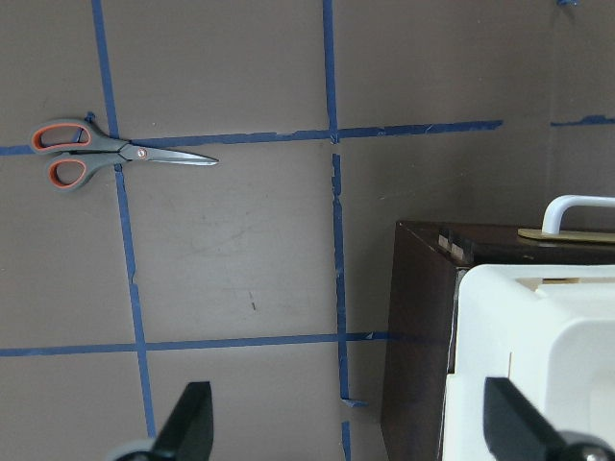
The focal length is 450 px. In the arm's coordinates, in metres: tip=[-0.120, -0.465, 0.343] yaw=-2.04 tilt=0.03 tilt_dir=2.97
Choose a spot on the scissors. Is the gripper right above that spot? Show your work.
Scissors: at (86, 149)
Where the gripper would land: (320, 239)
Gap right in the image: about -0.252 m
Gap up in the image: about 0.105 m
Image right, in the arm's axes = (cos(yaw), sin(yaw)) = (cos(-2.04), sin(-2.04)) = (-0.452, -0.892)
Image up, in the arm's axes = (-sin(yaw), cos(yaw)) = (0.892, -0.452)
Move = gap right * image right + gap up * image up = -0.252 * (-0.452, -0.892) + 0.105 * (0.892, -0.452) = (0.208, 0.177) m
Target = tip + move = (-0.120, -0.465) + (0.208, 0.177) = (0.088, -0.288) m
Length of the move = sqrt(0.208^2 + 0.177^2) = 0.273 m
Lined up (within 0.02 m)? 0.273 >= 0.02, so no
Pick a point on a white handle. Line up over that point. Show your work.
White handle: at (555, 208)
Where the gripper would land: (320, 239)
Gap right in the image: about 0.176 m
Gap up in the image: about 0.047 m
Image right, in the arm's axes = (cos(yaw), sin(yaw)) = (cos(-2.04), sin(-2.04)) = (-0.452, -0.892)
Image up, in the arm's axes = (-sin(yaw), cos(yaw)) = (0.892, -0.452)
Move = gap right * image right + gap up * image up = 0.176 * (-0.452, -0.892) + 0.047 * (0.892, -0.452) = (-0.038, -0.178) m
Target = tip + move = (-0.120, -0.465) + (-0.038, -0.178) = (-0.158, -0.643) m
Length of the move = sqrt((-0.038)^2 + (-0.178)^2) = 0.182 m
Lined up before the move (within 0.02 m)? 0.182 >= 0.02, so no
